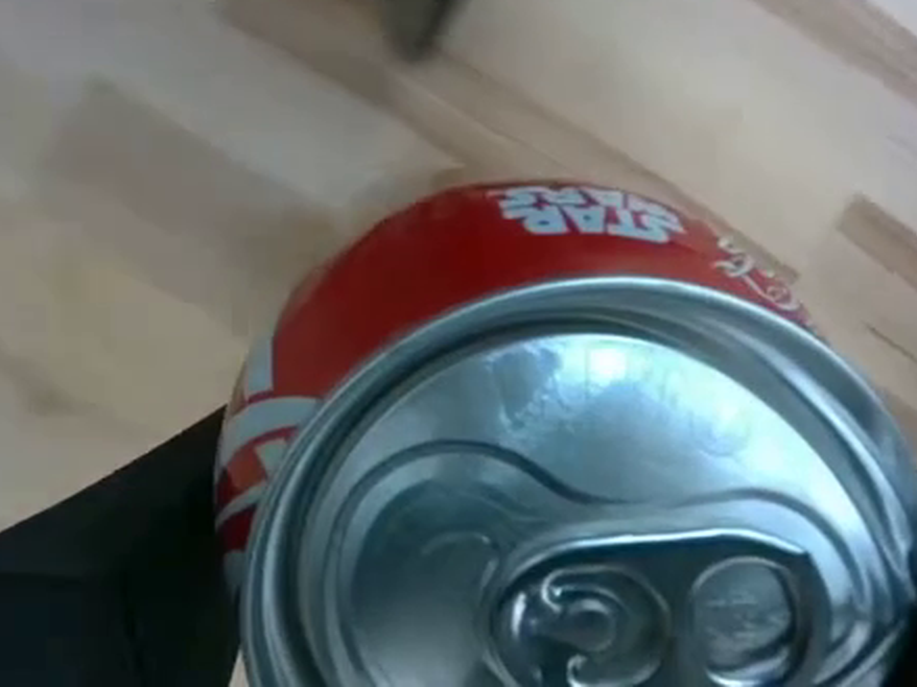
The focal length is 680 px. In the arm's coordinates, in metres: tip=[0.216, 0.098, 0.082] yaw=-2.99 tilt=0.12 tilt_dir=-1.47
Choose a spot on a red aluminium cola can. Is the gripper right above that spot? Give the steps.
Red aluminium cola can: pixel (575, 456)
Spot straight below the gripper: (507, 424)
Error right in the image ≈ -0.001 m
Error up in the image ≈ 0.020 m (measured parallel to the ground, though from here the point appears below the landing spot)
Image right, in the arm's axes = (cos(yaw), sin(yaw)) = (cos(-2.99), sin(-2.99)) = (-0.989, -0.151)
Image up, in the arm's axes = (-sin(yaw), cos(yaw)) = (0.151, -0.989)
Move = error right · image right + error up · image up = -0.001 · (-0.989, -0.151) + 0.020 · (0.151, -0.989) = (0.004, -0.020) m
New position = tip + move = (0.216, 0.098) + (0.004, -0.020) = (0.220, 0.078) m
Length of the move = √(0.004² + (-0.020)²) = 0.02040 m
Lined up (within 0.02 m)? 0.02040 ≥ 0.02, so no
